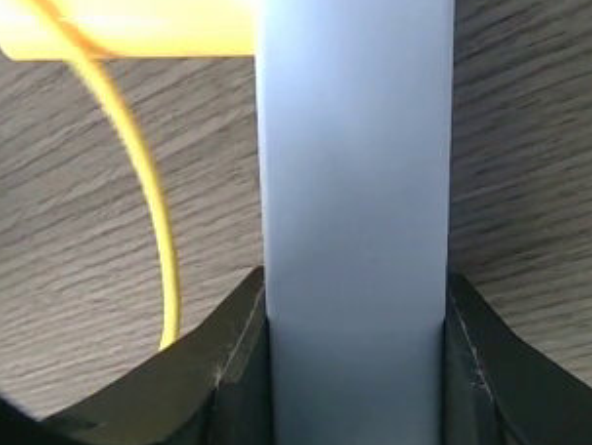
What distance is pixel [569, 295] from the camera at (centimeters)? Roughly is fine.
It's about 14 centimeters away.

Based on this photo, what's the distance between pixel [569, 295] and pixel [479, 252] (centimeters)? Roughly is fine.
My estimate is 2 centimeters.

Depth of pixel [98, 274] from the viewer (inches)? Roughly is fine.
8 inches.

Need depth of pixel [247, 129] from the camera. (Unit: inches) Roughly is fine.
Depth: 7 inches.

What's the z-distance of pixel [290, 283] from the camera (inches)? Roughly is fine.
Pixel [290, 283] sits about 4 inches away.

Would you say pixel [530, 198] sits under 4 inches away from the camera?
No

